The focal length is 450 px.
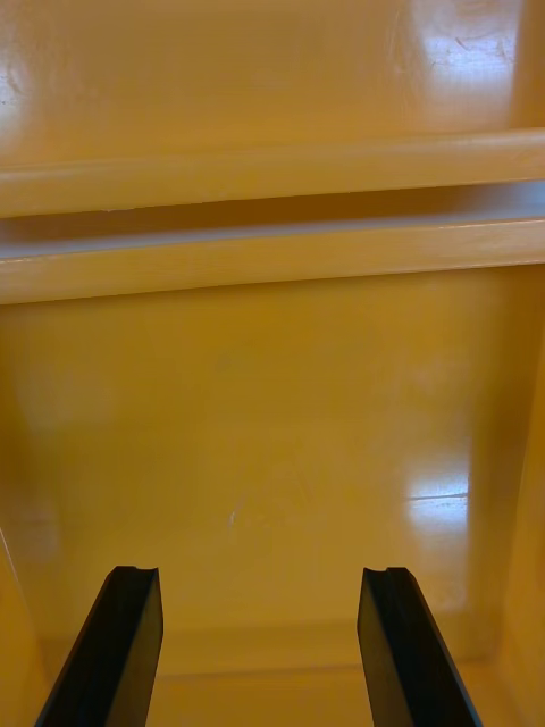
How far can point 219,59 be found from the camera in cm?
18.0

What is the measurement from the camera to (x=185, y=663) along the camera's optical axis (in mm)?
296

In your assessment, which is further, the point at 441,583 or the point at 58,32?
the point at 441,583

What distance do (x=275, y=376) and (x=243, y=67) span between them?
13.7 cm

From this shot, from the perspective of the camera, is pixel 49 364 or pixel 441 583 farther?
pixel 441 583

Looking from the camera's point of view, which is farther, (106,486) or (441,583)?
(441,583)

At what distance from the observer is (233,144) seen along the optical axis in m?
0.191

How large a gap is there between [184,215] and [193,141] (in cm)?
6.3

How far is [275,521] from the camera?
0.260m

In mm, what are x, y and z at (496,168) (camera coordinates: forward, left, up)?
(138, -72, 60)

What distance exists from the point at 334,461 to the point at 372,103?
0.571 feet

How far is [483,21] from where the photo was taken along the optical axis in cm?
17.8

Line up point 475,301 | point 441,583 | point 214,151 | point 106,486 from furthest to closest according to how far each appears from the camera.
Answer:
1. point 441,583
2. point 106,486
3. point 475,301
4. point 214,151

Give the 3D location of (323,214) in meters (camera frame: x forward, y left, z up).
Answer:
(0.148, -0.020, 0.049)

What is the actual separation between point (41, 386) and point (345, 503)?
0.177 m

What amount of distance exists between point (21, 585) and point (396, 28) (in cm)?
35.0

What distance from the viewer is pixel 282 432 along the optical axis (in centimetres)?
24.0

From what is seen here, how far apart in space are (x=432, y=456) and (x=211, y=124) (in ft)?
0.655

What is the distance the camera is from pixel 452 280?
0.699ft

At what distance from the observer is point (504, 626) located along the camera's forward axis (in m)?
0.289

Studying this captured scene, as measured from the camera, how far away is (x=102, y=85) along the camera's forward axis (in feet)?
0.600

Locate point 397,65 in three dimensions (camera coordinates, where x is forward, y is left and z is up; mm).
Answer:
(182, -56, 123)

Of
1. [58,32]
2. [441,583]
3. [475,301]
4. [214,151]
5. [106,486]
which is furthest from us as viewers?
[441,583]
